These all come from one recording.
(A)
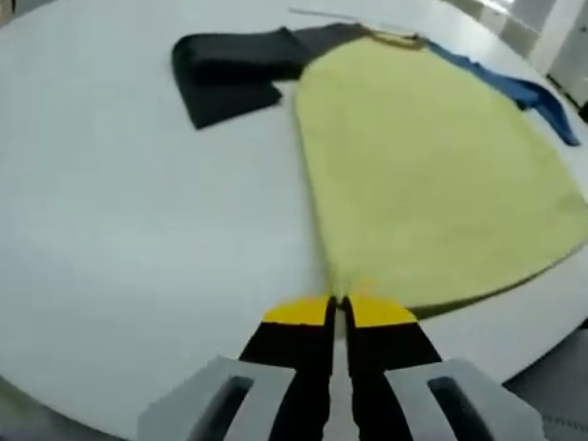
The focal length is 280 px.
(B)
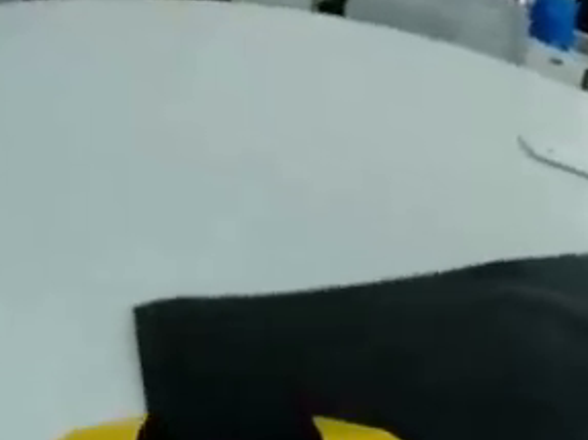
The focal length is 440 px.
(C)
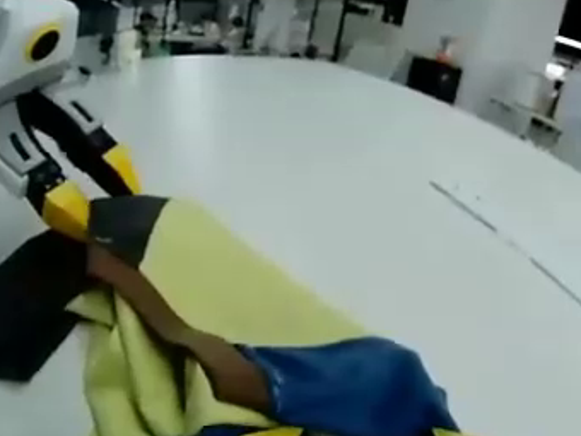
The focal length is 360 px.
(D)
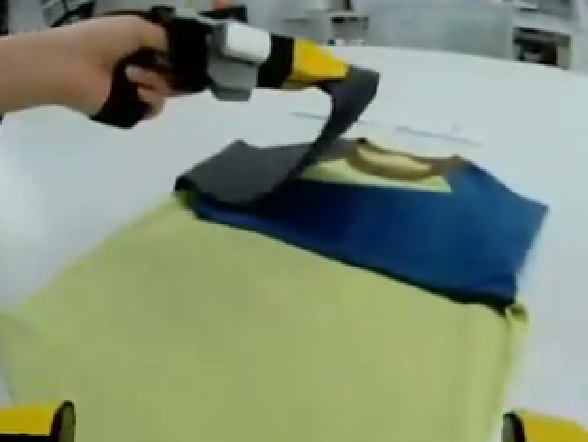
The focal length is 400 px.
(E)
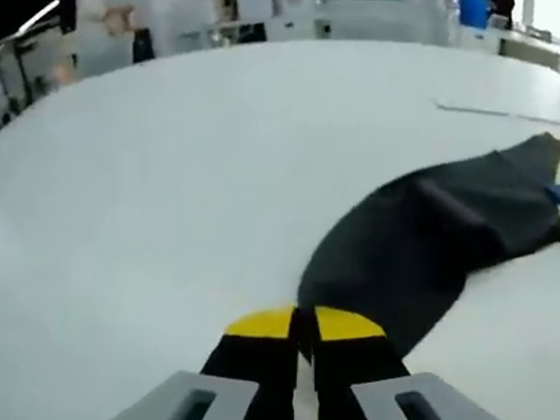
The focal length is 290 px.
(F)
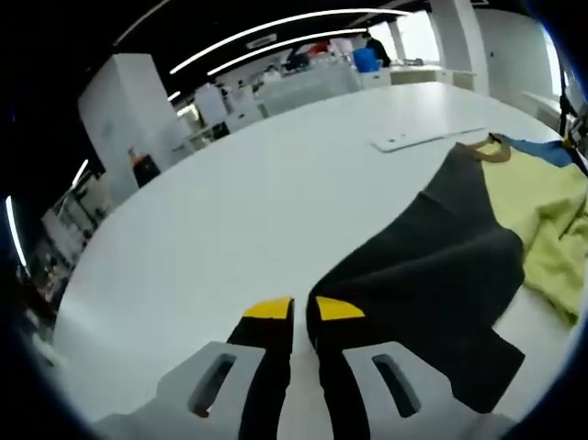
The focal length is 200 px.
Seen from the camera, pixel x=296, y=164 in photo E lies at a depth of 12.3 in.
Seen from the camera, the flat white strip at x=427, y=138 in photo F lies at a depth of 10.5 in.
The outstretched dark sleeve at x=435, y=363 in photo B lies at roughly 6.7 in from the camera.
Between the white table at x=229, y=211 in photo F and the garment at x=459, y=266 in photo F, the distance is 11.4 in.
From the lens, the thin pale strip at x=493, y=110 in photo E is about 13.9 in away.
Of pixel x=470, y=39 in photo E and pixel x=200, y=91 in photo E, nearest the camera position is pixel x=200, y=91 in photo E.
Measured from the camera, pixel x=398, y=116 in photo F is 14.7 in away.
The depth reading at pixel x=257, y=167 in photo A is 7.8 in.
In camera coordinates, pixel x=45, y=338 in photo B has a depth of 6.4 in.
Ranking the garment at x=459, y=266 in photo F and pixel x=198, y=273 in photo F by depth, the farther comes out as pixel x=198, y=273 in photo F.
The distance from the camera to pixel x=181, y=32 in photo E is 83.7 in.
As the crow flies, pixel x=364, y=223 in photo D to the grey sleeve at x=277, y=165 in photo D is 6.0 in.
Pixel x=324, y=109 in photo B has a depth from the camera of 15.3 in.
